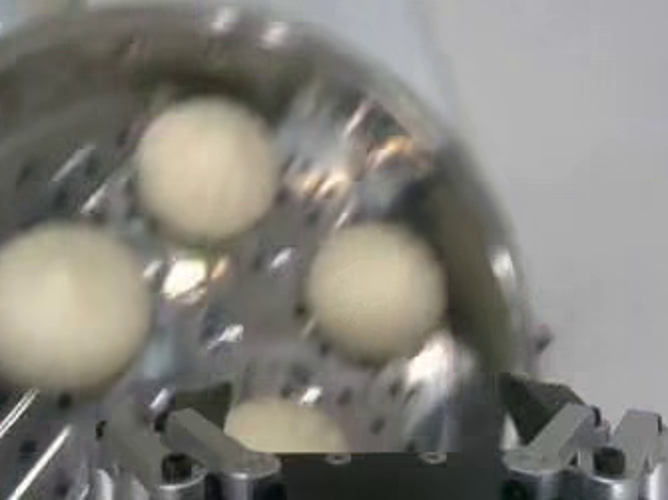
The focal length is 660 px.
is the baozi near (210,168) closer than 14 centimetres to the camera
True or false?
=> False
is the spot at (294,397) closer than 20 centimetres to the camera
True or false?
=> False
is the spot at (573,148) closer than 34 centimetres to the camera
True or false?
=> False
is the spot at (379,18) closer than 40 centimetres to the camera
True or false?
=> False
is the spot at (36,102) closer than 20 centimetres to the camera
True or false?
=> False
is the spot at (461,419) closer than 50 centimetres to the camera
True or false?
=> True
